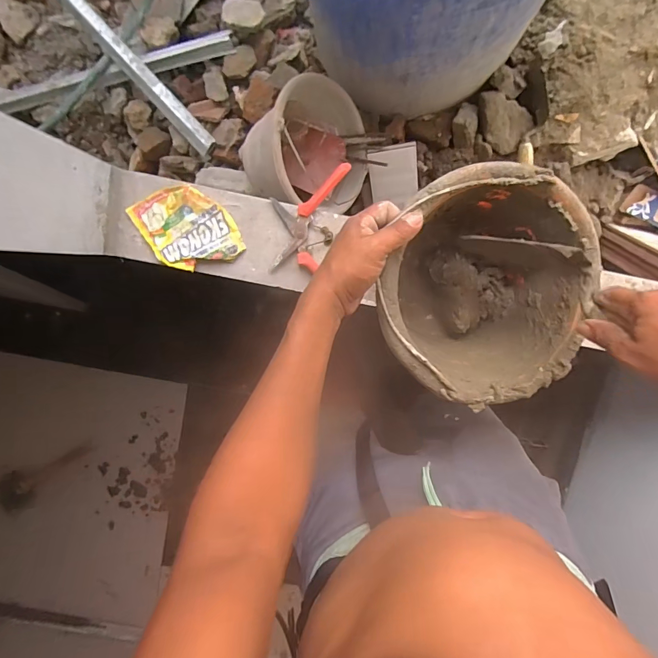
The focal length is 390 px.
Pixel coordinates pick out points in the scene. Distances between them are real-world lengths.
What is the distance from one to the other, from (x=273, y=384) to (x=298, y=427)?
0.044m

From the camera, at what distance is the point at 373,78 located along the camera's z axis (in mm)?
820

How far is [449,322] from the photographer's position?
20.89 inches

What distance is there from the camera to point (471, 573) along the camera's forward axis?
261 millimetres

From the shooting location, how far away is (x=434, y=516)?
13.62 inches

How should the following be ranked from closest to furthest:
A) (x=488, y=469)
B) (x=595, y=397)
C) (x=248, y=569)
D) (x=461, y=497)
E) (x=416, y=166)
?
(x=248, y=569) → (x=461, y=497) → (x=488, y=469) → (x=416, y=166) → (x=595, y=397)

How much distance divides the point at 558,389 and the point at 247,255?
39.24 inches

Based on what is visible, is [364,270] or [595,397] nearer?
[364,270]

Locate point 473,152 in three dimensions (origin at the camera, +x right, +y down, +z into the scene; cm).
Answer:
(33.8, -41.3, 91.8)

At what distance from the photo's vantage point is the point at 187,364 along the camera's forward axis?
1.158 meters

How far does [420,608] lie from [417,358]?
8.96 inches

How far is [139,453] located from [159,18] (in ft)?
3.874

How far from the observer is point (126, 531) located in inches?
44.43

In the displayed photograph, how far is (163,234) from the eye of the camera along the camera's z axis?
1.840 feet

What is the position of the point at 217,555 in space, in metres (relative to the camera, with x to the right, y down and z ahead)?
(-0.077, 0.156, 0.271)

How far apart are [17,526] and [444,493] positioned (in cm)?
123.8

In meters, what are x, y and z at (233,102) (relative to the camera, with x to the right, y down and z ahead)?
(-0.257, -0.609, 1.054)

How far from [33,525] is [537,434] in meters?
1.471

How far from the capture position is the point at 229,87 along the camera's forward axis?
3.355 ft

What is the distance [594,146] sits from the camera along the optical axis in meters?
0.900

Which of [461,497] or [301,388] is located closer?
[301,388]

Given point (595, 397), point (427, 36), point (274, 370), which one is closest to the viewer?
point (274, 370)

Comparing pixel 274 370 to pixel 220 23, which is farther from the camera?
pixel 220 23
